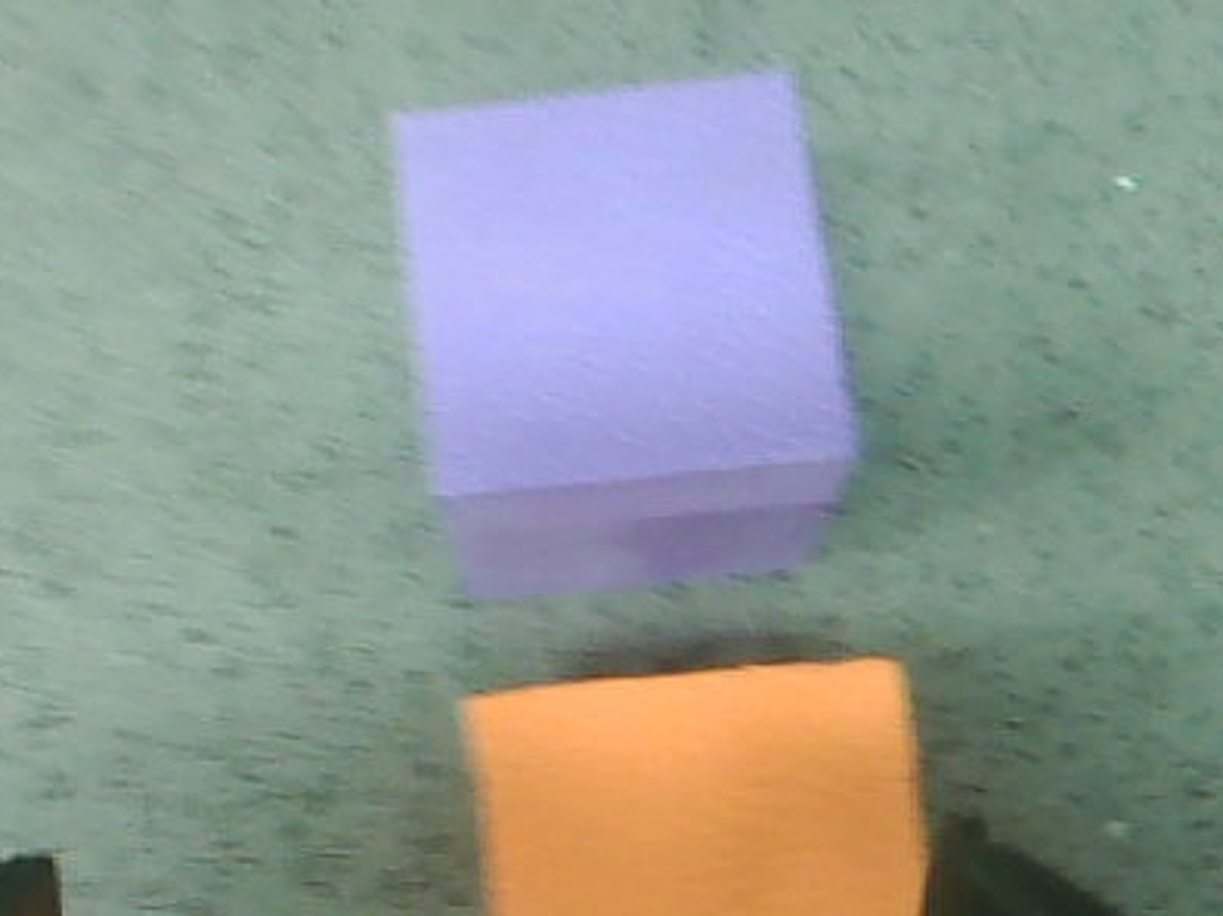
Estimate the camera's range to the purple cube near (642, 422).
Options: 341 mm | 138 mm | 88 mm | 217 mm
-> 217 mm
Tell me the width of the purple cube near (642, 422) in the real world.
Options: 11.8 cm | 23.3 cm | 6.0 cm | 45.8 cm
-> 6.0 cm
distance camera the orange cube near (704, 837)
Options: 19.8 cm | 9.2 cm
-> 19.8 cm
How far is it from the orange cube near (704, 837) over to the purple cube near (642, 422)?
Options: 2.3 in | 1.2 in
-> 2.3 in
